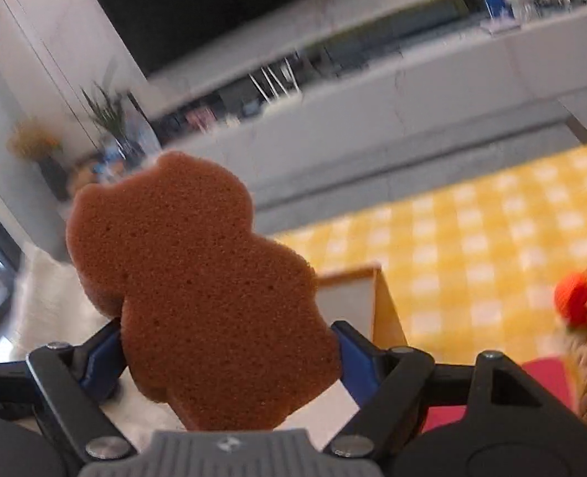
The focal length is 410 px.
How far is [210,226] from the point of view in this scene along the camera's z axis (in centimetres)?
12.1

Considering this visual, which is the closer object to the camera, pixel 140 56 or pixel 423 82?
pixel 423 82

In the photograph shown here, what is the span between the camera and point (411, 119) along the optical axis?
150.4 cm

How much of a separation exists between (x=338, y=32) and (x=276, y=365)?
171.6 centimetres

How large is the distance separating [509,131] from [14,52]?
8.242 feet

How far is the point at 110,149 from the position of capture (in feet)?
6.69

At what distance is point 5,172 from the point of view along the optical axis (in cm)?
202.3

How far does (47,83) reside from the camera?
191.9 cm

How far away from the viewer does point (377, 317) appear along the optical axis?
271 mm

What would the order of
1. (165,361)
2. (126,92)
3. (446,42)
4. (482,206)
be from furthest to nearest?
1. (126,92)
2. (446,42)
3. (482,206)
4. (165,361)

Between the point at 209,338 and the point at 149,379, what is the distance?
2.0 centimetres

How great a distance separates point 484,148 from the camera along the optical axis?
1.26m

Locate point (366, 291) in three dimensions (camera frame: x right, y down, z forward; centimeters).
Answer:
(5.7, 4.1, 31.7)

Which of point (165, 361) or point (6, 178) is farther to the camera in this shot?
point (6, 178)

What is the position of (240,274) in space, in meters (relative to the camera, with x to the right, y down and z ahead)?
(-0.015, 0.010, 0.117)

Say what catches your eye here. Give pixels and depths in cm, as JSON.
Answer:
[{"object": "red-orange ball", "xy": [573, 299], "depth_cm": 24.1}, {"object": "brown bear-shaped sponge", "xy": [194, 293], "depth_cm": 11.2}, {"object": "low TV cabinet", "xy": [432, 88], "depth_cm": 141.3}]

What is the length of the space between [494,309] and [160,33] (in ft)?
5.74

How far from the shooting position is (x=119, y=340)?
107 millimetres
